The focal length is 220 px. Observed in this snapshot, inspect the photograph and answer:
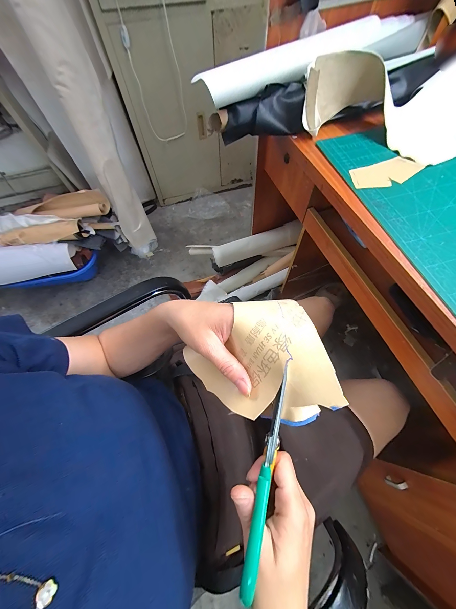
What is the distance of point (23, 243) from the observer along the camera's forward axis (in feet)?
3.21

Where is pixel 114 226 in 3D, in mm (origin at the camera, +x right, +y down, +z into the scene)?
(-566, -389, 1076)

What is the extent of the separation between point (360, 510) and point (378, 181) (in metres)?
1.01

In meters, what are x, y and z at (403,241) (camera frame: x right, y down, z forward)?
(0.285, -0.102, 0.350)

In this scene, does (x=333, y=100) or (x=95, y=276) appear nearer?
(x=333, y=100)

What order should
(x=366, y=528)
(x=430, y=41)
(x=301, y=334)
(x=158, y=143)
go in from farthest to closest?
(x=158, y=143), (x=366, y=528), (x=430, y=41), (x=301, y=334)

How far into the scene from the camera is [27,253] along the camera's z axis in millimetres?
957

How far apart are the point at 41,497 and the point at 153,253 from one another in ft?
4.06

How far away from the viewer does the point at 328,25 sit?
18.36 inches

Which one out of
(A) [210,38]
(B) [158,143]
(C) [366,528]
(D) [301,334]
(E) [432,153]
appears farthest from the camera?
(B) [158,143]

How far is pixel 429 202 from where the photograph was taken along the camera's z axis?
386 mm

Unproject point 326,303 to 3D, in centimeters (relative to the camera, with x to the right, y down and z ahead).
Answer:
(26.0, -0.3, 57.1)

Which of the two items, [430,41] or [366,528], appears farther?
[366,528]

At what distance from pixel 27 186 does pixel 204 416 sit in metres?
1.89

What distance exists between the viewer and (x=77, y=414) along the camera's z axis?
0.21 m

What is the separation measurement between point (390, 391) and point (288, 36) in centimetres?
79.4

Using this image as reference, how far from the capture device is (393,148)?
45.4 centimetres

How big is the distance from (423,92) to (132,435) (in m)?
0.83

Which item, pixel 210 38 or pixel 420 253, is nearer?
pixel 420 253

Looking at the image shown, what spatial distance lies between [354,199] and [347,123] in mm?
278

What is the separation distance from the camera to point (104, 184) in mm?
1005

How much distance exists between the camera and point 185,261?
127.7cm

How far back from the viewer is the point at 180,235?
137.1cm
